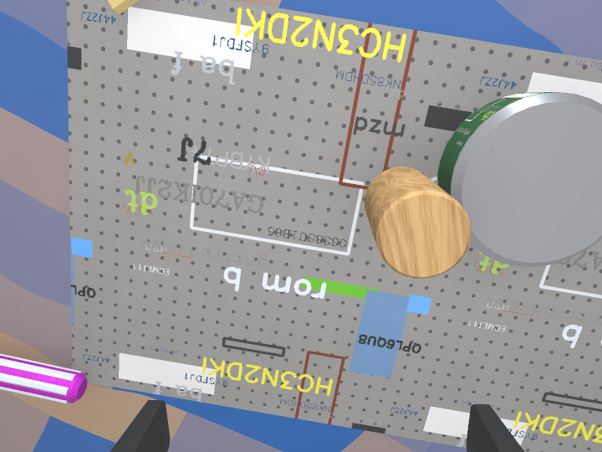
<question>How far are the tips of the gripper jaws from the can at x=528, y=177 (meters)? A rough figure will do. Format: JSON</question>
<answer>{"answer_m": 0.15}</answer>
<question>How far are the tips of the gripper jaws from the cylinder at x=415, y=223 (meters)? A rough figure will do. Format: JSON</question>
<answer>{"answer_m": 0.09}</answer>
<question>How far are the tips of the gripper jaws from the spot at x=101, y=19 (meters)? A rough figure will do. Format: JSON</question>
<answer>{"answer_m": 0.22}</answer>
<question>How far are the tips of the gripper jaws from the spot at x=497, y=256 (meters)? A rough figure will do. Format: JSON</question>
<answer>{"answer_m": 0.14}</answer>
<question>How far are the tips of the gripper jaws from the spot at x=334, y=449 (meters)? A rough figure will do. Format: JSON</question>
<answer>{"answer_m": 0.21}</answer>
